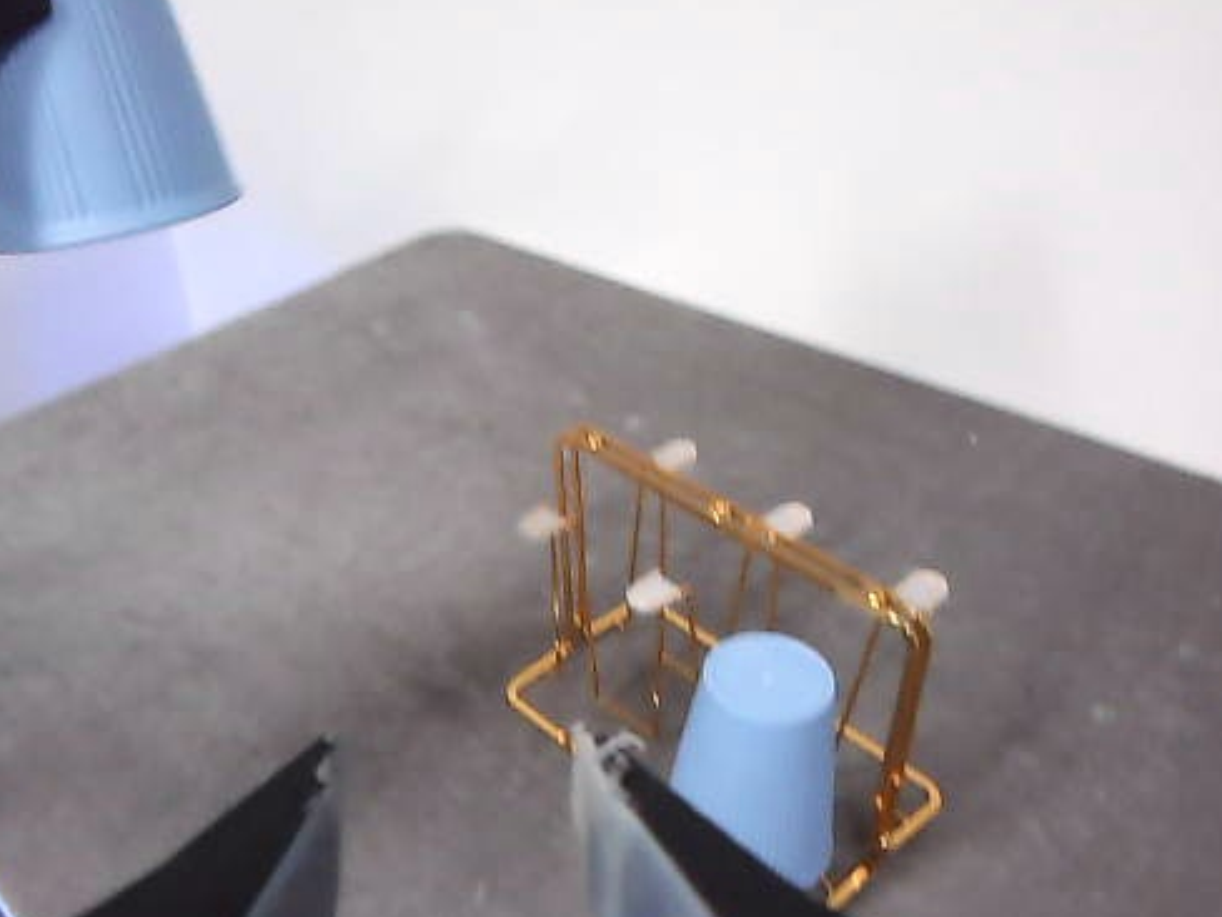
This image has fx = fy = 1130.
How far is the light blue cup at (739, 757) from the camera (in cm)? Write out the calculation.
Real size ≈ 6.7 cm
Opposite edges: (677, 756), (832, 760)
Size in the image = sqrt((832 - 677)^2 + (760 - 756)^2) = 155 px
Distance = focal length * real size / size in the image = 1130 * 6.7 / 155 = 48.8 cm
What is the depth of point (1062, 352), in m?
0.843
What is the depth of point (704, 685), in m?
0.491
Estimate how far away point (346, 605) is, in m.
0.762
